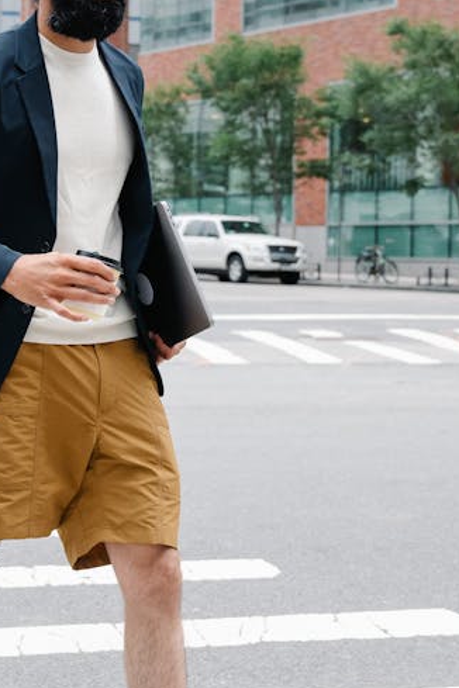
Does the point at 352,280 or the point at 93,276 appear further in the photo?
the point at 352,280

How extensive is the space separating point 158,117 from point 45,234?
1960 inches

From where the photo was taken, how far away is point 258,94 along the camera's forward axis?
4676 centimetres

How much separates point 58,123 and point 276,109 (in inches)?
1747

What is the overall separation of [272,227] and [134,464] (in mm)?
50910

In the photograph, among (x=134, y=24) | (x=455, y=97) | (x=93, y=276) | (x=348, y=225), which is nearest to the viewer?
(x=93, y=276)

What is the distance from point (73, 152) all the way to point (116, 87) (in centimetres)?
22

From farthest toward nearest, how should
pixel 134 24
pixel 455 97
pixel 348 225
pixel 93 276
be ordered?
pixel 134 24 → pixel 348 225 → pixel 455 97 → pixel 93 276

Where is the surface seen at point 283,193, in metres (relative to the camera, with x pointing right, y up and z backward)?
(1.57, 4.38, -47.80)

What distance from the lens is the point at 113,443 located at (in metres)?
3.52

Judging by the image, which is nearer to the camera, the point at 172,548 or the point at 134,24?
the point at 172,548

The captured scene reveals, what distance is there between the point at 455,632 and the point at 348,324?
16.4 metres

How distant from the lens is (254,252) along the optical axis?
39.5m

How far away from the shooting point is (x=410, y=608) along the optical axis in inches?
240

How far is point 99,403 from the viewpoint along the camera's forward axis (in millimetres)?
3531

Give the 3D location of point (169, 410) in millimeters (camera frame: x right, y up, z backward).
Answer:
(-446, -491, -12248)

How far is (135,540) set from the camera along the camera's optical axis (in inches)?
136

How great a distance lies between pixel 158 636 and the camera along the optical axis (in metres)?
3.47

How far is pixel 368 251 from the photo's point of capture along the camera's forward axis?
42.7 m

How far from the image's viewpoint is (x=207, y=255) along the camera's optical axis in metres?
39.9

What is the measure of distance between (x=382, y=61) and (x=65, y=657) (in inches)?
1698

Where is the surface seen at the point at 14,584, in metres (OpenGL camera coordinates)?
(-0.83, -0.92, -6.32)
